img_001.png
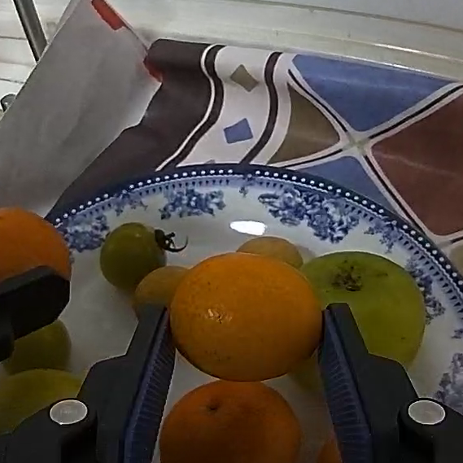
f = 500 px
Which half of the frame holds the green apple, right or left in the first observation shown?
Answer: right
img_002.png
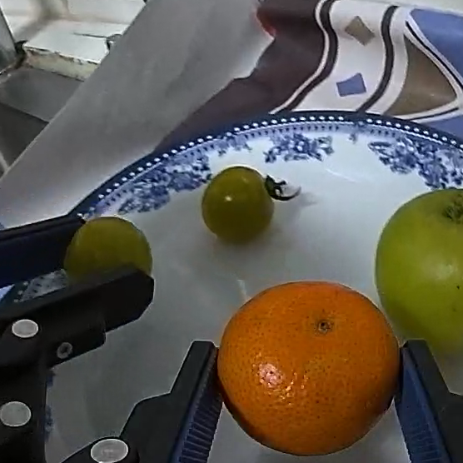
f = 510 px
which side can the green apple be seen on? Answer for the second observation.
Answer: right
